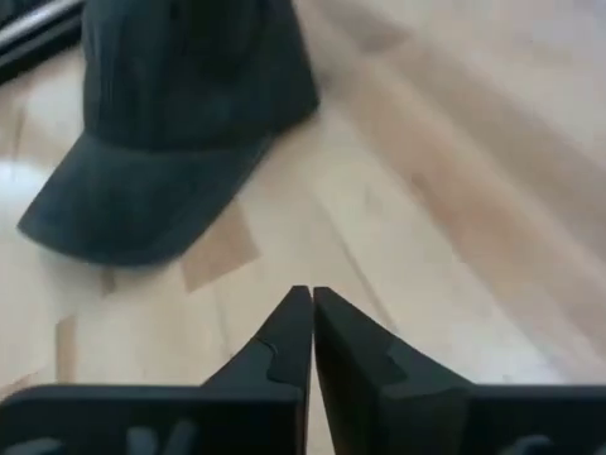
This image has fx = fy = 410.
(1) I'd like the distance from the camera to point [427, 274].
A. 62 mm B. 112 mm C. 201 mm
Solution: C
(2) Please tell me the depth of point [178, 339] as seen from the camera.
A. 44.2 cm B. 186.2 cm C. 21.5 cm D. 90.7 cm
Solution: C
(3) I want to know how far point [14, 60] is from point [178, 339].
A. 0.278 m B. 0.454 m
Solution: B
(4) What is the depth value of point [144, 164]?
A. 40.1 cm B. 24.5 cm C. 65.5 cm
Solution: B
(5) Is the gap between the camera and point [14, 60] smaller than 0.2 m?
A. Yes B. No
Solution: B
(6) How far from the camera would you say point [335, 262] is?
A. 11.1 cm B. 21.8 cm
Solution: B
